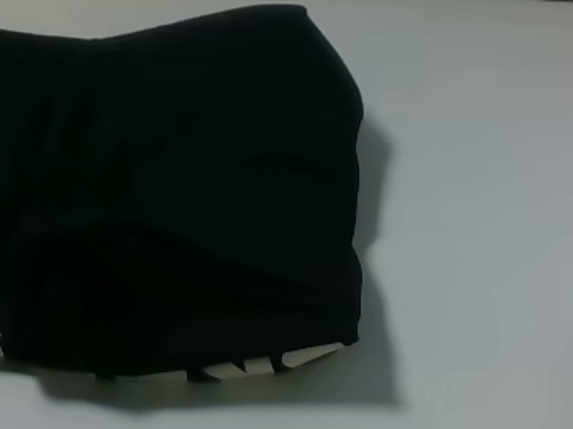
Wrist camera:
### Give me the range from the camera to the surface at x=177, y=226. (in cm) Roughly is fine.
Maybe 43 centimeters.

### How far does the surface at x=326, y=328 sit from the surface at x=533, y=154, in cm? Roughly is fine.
That's roughly 20 centimeters.

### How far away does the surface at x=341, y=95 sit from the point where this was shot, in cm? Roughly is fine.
Roughly 54 centimeters from the viewpoint.

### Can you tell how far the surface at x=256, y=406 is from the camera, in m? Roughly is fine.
The surface at x=256, y=406 sits about 0.44 meters away.

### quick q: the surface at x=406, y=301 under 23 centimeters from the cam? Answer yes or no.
no

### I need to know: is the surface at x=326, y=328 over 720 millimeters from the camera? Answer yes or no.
no

